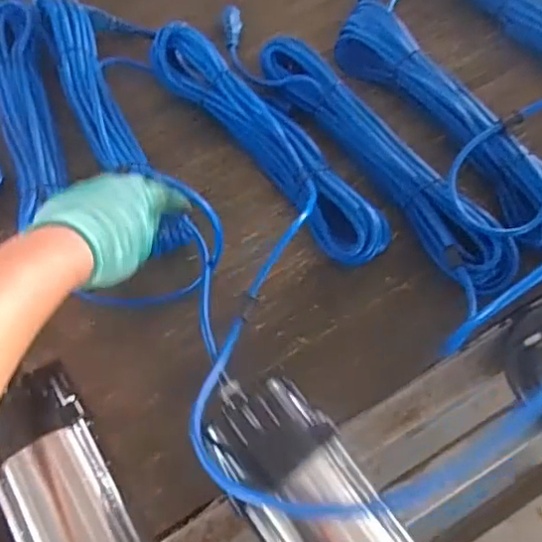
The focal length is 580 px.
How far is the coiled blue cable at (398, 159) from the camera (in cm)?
62.5
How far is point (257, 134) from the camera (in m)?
0.595
